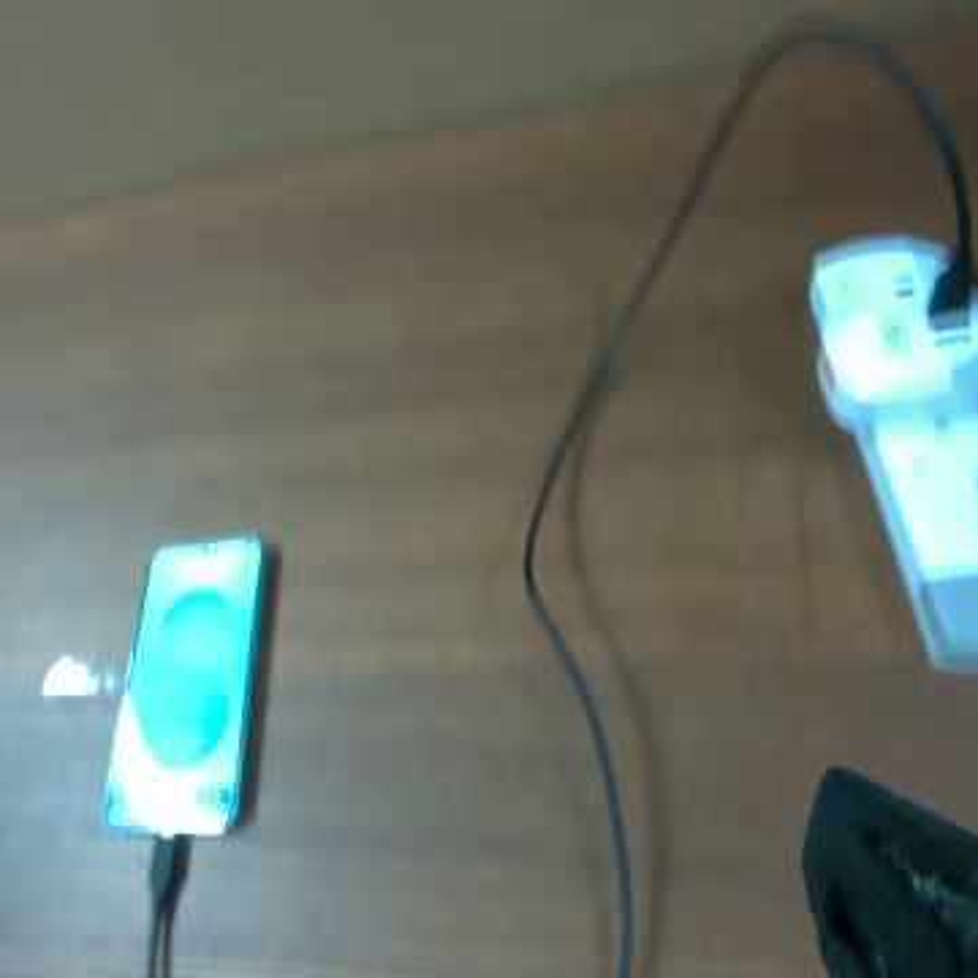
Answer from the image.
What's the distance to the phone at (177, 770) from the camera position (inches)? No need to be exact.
The z-distance from the camera to the phone at (177, 770) is 16 inches.

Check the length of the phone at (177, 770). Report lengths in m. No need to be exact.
Based on the photo, the length of the phone at (177, 770) is estimated at 0.15 meters.

